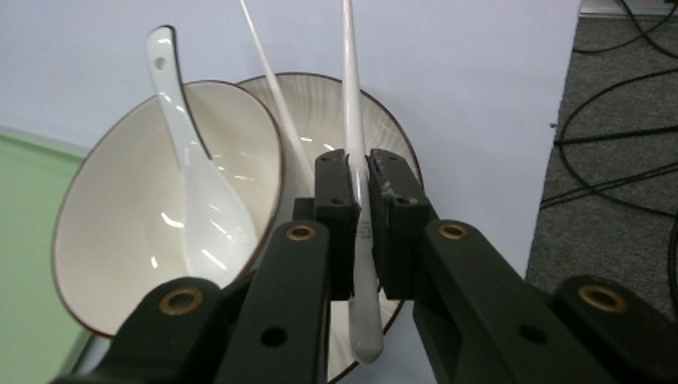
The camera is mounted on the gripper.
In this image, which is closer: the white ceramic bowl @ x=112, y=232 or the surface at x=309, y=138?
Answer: The white ceramic bowl @ x=112, y=232
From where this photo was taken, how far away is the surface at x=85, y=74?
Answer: 13.2 inches
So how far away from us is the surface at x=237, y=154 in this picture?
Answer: 7.1 inches
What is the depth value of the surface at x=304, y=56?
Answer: 10.1 inches
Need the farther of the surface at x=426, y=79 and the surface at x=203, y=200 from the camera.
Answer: The surface at x=426, y=79
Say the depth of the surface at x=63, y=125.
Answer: 12.1 inches
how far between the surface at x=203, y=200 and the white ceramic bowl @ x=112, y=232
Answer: 1.8 inches
